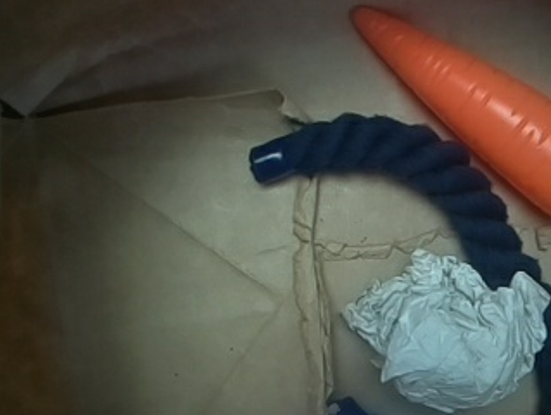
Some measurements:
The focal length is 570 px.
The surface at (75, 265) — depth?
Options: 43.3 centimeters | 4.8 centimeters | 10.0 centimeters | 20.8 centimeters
20.8 centimeters
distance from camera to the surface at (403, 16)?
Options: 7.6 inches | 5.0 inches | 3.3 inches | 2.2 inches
7.6 inches
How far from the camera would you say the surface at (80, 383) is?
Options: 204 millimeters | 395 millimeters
204 millimeters
